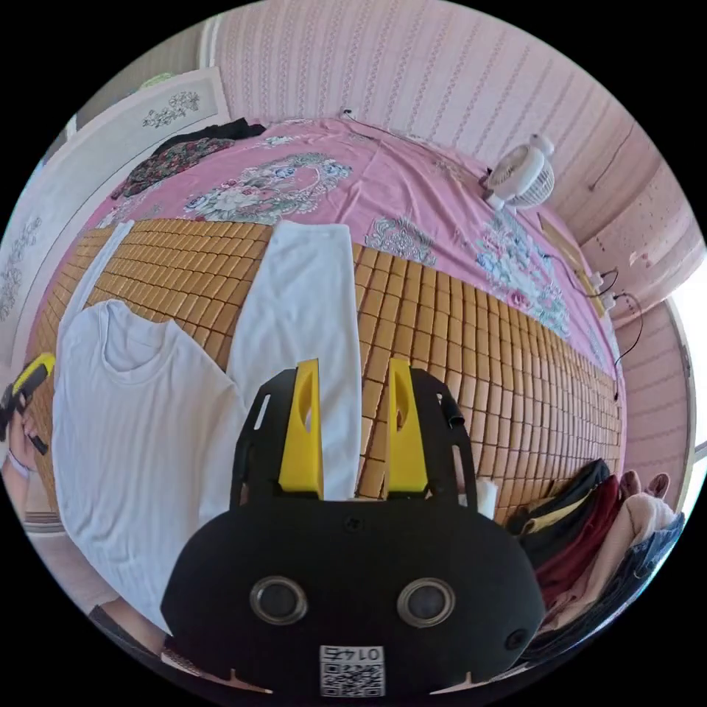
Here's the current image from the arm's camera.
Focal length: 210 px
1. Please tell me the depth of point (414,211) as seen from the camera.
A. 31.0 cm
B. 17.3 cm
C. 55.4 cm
A
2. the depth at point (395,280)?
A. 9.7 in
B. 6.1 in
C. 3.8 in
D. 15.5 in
A
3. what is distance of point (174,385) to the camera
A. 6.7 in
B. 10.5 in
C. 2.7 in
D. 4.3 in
A
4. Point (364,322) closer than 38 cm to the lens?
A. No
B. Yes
B
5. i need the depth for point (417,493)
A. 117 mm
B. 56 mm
B
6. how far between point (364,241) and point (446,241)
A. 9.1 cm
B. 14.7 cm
B
